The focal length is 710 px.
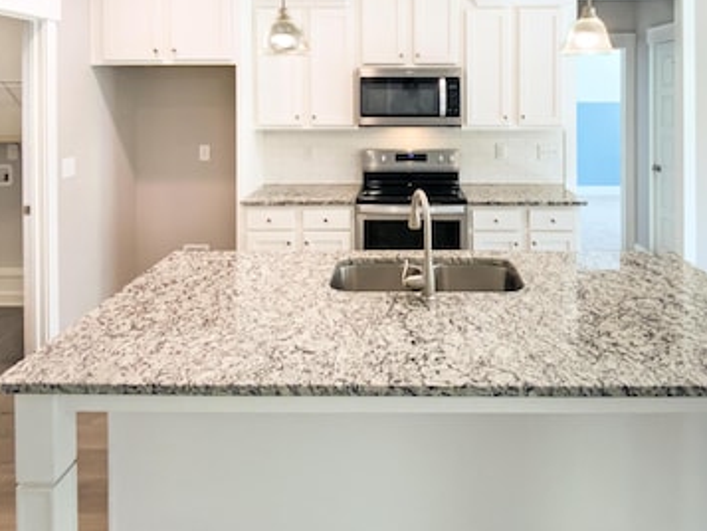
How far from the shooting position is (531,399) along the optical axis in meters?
1.51

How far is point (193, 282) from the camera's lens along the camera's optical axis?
2.44 m

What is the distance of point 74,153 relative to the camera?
422cm

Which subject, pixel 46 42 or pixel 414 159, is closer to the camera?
pixel 46 42

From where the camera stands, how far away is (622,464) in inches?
84.5

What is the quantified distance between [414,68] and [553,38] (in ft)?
3.13

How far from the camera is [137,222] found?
513 centimetres

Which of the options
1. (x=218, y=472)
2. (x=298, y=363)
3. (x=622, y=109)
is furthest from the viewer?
(x=622, y=109)

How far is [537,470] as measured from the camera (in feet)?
7.13

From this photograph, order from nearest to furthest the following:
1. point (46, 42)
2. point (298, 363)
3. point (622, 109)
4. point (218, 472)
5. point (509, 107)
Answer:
point (298, 363)
point (218, 472)
point (46, 42)
point (509, 107)
point (622, 109)

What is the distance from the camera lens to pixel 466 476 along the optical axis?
7.23 ft

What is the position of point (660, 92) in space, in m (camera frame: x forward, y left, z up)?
(5.73, -2.60, 1.46)

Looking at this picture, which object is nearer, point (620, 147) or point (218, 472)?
point (218, 472)

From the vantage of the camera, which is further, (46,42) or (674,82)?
(674,82)

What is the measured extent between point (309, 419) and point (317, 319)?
0.38 metres

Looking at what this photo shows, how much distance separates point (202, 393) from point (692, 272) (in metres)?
1.80

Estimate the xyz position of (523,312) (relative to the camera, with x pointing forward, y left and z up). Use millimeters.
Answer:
(2012, -485, -128)

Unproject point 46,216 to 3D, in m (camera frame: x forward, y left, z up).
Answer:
(3.89, 1.63, 0.27)

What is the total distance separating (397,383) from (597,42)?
1483 millimetres

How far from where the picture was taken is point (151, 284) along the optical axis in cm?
242

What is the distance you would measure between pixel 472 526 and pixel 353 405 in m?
0.91

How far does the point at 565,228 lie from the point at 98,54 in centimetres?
310

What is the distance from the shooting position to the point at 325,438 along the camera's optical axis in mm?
2205
